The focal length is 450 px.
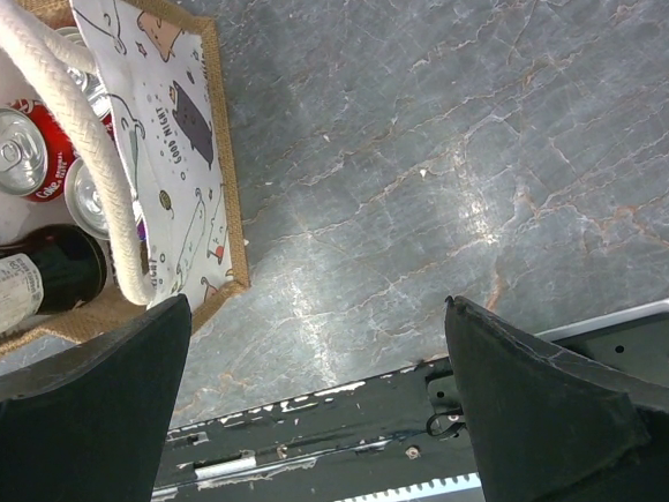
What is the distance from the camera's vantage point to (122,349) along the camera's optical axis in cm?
9.7

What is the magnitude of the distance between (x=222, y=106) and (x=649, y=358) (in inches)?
15.01

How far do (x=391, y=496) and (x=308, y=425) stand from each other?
10.4 cm

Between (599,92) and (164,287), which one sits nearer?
(164,287)

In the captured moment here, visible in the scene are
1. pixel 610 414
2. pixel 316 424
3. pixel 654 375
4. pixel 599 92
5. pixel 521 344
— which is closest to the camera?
pixel 610 414

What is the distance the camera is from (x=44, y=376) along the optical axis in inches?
3.19

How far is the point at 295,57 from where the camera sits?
342 mm

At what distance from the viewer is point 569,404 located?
0.08 m

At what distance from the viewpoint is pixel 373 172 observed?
35.3 cm

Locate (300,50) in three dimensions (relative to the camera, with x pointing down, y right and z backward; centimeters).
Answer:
(-15.1, -2.6, -34.0)

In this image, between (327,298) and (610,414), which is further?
(327,298)

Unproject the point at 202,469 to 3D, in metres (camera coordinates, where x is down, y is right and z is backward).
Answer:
(0.221, -0.134, -0.446)

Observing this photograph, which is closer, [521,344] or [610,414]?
[610,414]

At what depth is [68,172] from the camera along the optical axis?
26.7cm

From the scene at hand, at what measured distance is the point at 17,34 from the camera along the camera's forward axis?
125 mm

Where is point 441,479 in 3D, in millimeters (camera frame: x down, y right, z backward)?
(207, 97, -403)

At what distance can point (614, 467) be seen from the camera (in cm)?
6.5

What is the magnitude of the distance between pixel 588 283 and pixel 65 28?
0.39 m

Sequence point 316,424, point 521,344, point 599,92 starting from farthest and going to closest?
point 316,424
point 599,92
point 521,344

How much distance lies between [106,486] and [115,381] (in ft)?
0.07

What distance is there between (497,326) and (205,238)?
0.809ft

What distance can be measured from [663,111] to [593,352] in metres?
0.18

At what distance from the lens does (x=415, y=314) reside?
0.37 m
